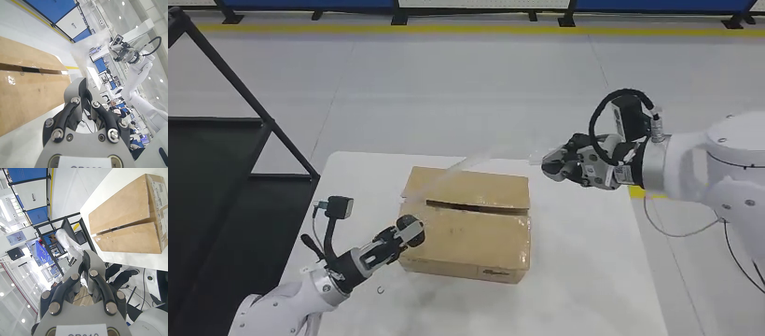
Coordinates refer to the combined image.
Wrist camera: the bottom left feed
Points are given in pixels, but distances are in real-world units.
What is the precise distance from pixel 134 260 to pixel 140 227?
0.378m

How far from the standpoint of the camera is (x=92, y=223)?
451 millimetres

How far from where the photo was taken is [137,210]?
0.212m

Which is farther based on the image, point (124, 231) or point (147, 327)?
point (147, 327)

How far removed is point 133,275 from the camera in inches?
57.93

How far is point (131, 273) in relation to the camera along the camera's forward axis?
1.348 meters

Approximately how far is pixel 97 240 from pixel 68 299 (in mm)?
436

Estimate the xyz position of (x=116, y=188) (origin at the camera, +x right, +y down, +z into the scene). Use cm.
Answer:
(18.5, -35.7, 39.8)

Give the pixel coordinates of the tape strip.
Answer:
[66,241]

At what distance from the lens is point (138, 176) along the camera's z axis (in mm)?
287

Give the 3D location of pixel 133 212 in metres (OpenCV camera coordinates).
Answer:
(0.155, -0.123, 0.222)

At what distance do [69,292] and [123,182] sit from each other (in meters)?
0.529

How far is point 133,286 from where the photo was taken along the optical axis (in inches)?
60.25

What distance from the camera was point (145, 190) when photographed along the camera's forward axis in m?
0.181

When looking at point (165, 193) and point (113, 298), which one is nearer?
point (113, 298)

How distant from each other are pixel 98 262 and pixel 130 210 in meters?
0.239

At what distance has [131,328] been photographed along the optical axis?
1.275ft

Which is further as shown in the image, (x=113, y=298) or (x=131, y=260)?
(x=131, y=260)
